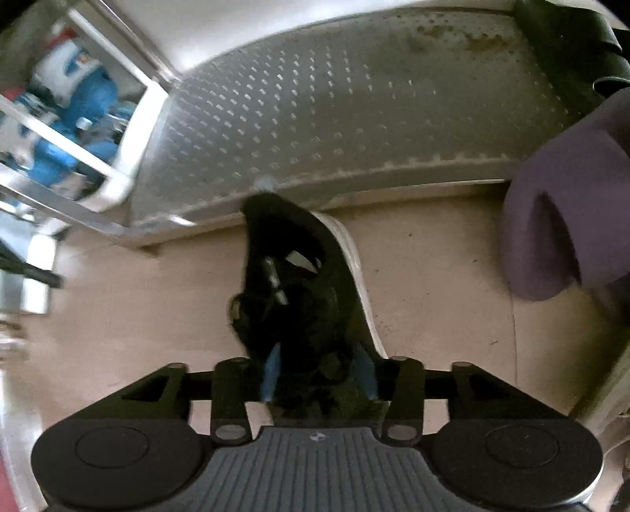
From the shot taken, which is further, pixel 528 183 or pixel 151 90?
pixel 151 90

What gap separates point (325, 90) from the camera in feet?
0.881

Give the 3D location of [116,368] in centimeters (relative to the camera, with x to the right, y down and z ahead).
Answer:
(-29.6, 14.0, 33.4)

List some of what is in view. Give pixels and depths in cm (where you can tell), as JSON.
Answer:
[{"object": "pale wood floor", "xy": [433, 275], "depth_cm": 24.2}, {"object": "purple slipper", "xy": [551, 220], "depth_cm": 15.3}, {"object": "black shoe", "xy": [299, 284]}]

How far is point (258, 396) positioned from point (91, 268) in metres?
0.521

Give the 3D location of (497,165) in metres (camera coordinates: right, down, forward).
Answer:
(0.146, -0.088, 0.198)

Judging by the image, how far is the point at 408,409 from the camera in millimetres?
63

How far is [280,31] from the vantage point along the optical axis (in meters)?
0.337

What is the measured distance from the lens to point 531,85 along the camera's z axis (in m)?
0.197

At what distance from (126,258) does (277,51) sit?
0.377 meters

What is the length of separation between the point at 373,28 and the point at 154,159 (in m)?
0.342

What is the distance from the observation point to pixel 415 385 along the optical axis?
7.5 cm

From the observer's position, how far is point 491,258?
0.227 meters

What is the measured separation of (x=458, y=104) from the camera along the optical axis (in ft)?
0.716

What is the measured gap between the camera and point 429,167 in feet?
0.718

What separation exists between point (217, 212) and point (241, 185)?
0.038m

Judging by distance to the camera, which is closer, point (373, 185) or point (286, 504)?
point (286, 504)

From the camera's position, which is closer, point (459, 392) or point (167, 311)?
point (459, 392)
